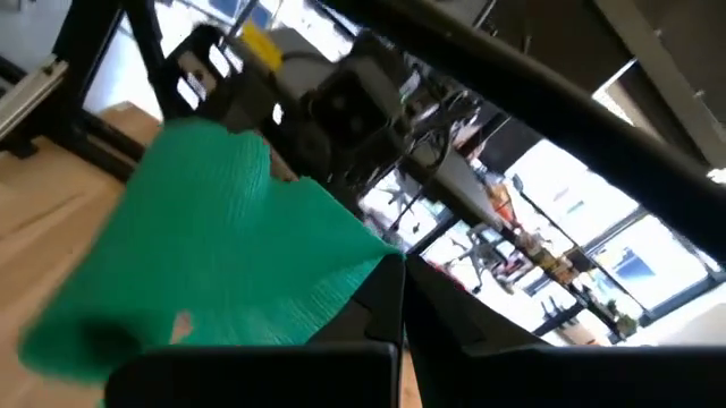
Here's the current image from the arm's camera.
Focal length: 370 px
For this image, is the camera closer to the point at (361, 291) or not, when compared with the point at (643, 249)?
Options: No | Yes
Yes
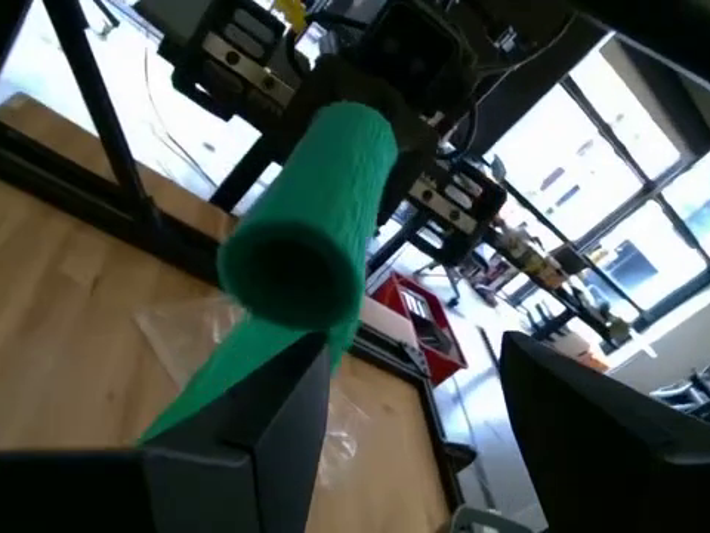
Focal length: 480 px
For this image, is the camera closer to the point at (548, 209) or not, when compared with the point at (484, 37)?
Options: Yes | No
No
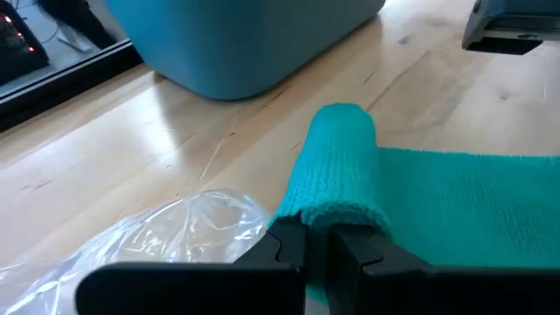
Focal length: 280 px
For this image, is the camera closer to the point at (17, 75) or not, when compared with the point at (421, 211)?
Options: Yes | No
No
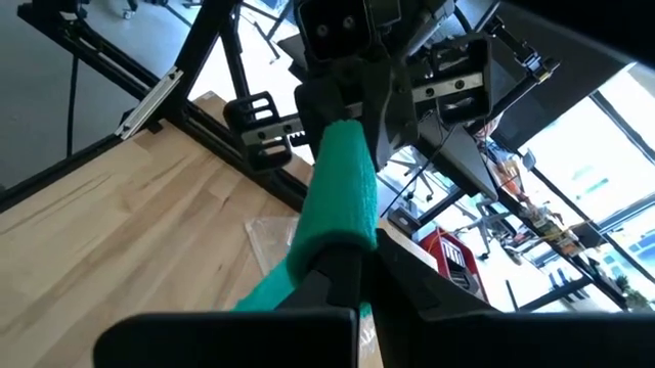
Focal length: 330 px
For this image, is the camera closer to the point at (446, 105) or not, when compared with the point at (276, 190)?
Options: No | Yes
Yes
